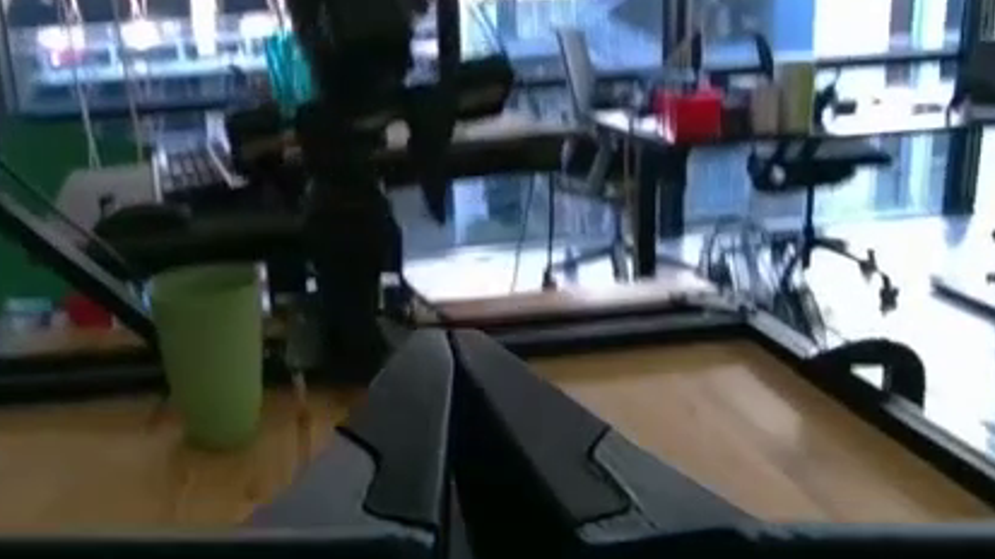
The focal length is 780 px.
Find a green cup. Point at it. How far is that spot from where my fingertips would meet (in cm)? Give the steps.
Where the fingertips would meet: at (459, 360), depth ≈ 10.9 cm
Green cup: at (227, 299), depth ≈ 56.0 cm
Forward = object depth - fingertip depth = 56.0 - 10.9 = 45.1 cm
Right of the fingertips ≈ -12.2 cm
Down from the fingertips ≈ 3.3 cm
Straight-line distance = √(forward² + right² + down²) = √(45.1² + (-12.2)² + 3.3²) = 46.8 cm
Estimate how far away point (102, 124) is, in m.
3.431
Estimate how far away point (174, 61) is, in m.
3.388
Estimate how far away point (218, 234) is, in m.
0.998
